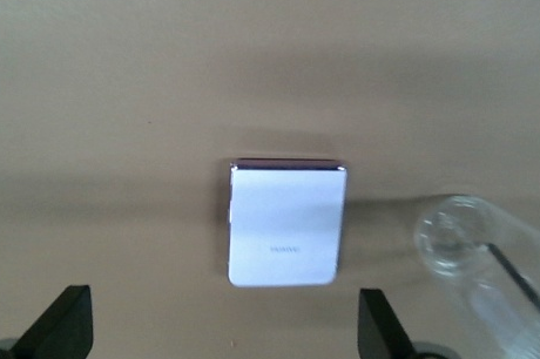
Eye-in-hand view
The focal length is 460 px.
**How wide is the phone at <287, 222>, so I know how far to open the claw? A rough figure will do.**
Approximately 0.08 m.

